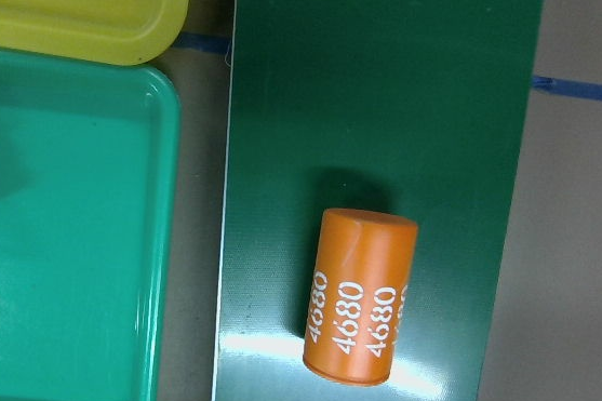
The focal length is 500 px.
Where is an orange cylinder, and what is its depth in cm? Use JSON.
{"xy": [364, 257], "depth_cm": 22.2}
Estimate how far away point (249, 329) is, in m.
0.273
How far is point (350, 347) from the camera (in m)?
0.229
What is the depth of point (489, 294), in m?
0.269
